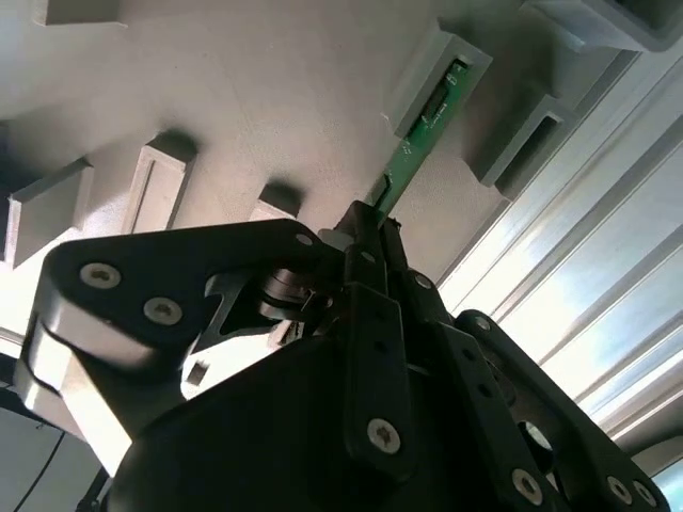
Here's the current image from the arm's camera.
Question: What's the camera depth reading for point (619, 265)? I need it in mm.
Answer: 196 millimeters

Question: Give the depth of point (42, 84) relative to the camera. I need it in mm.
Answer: 161 millimeters

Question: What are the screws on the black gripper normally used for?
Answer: They are used to fasten parts together.

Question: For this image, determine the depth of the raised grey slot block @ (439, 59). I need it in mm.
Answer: 130 millimeters

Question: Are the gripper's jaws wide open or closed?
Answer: The jaws are nearly closed, pinched together at the tips.

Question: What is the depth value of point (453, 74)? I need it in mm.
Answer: 133 millimeters

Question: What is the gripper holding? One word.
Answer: Circuitboard

